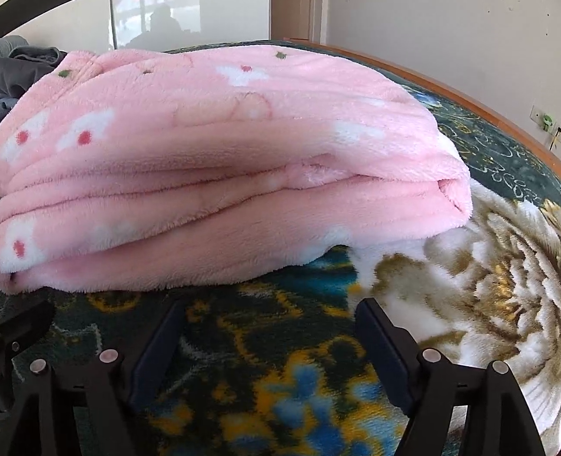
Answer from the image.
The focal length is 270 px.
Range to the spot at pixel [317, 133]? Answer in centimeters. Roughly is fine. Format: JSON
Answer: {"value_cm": 10}
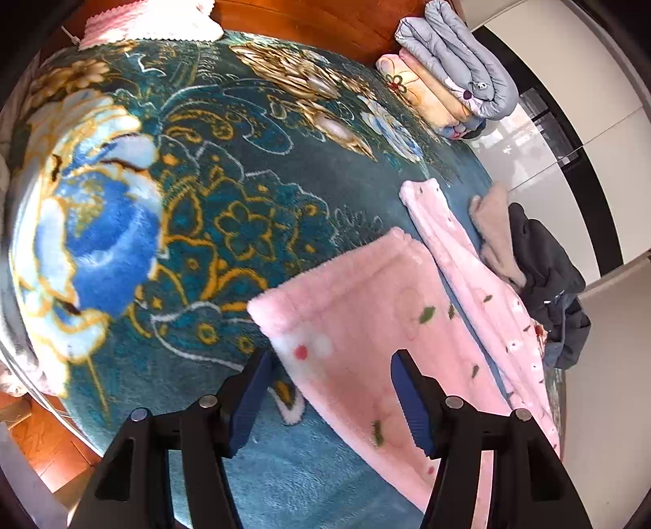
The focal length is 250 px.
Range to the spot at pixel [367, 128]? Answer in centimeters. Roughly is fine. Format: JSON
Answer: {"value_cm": 35}
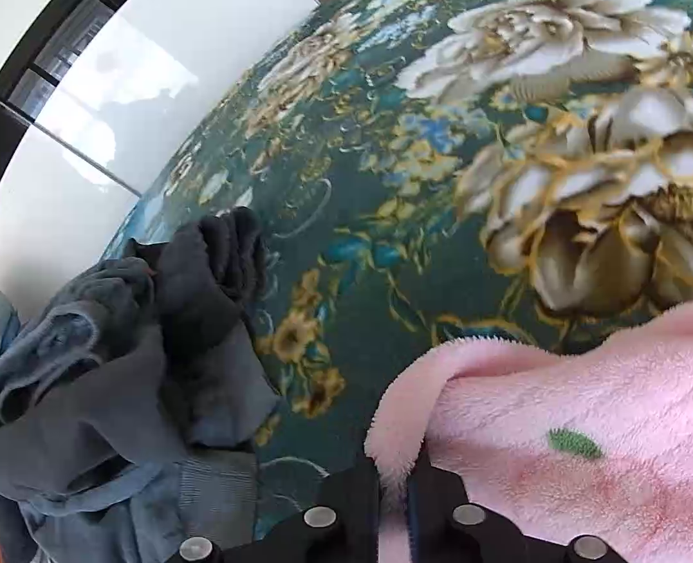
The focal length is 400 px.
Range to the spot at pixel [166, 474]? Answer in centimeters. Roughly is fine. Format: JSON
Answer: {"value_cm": 21}
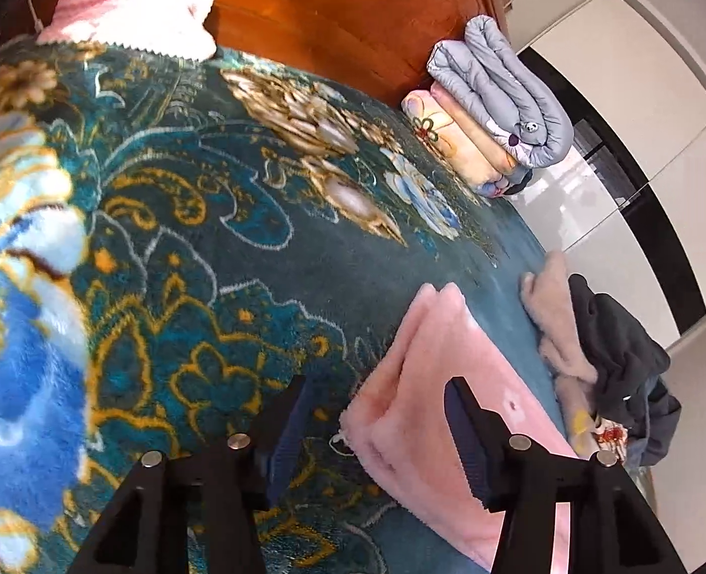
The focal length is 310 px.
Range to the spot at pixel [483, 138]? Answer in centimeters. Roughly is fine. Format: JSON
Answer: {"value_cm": 74}
